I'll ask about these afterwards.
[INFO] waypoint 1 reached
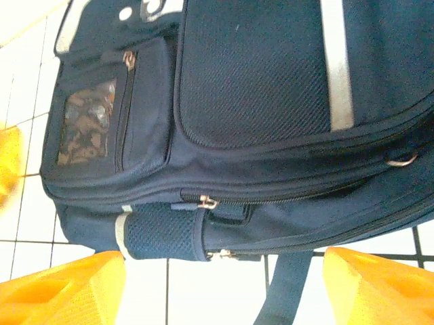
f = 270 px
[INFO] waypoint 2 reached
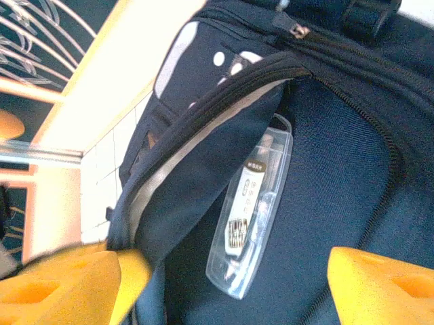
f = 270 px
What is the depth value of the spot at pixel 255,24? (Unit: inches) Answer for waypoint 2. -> The camera is 10.4 inches from the spot at pixel 255,24.
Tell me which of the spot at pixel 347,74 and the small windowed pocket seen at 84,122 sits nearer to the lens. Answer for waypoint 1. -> The spot at pixel 347,74 is the nearer one.
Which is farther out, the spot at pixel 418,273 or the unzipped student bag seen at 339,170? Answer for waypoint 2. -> Probably the unzipped student bag seen at 339,170.
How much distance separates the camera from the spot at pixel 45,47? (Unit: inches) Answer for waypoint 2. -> It's 16.5 inches away.
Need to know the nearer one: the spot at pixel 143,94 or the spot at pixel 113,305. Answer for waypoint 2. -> It's the spot at pixel 113,305.
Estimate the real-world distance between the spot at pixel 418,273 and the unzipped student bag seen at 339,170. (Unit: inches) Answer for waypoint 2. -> It's about 4.0 inches.
